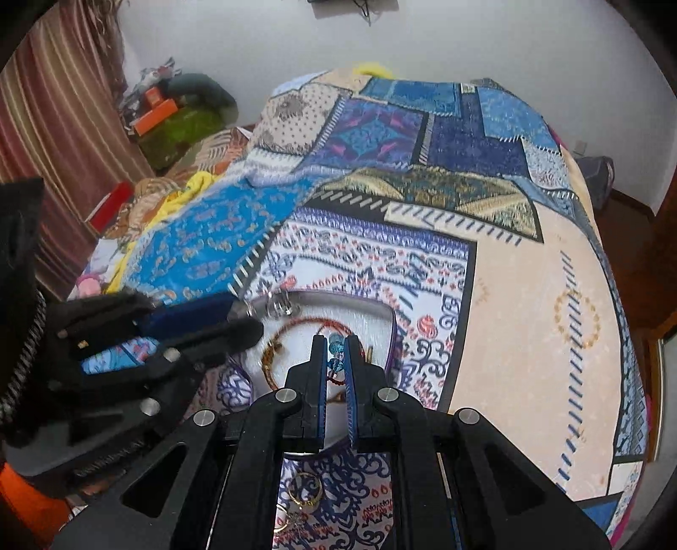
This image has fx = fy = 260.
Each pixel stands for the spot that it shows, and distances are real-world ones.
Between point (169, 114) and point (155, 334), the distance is 1.622m.
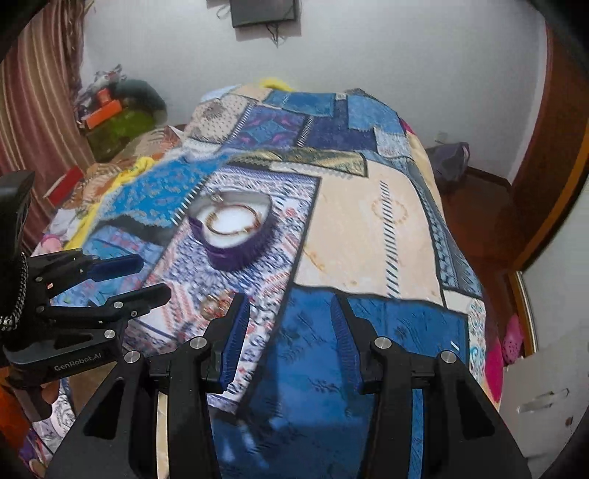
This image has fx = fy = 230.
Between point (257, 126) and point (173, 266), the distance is 0.532m.
